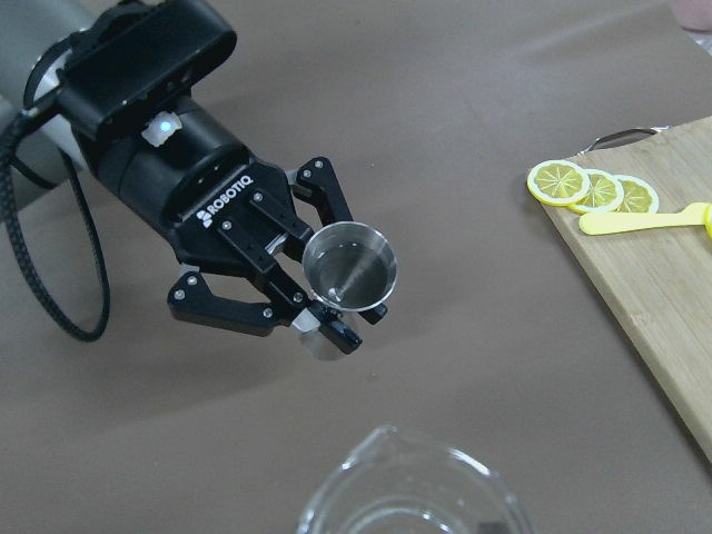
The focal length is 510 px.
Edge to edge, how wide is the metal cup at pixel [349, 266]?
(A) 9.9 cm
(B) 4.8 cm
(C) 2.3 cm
(B)
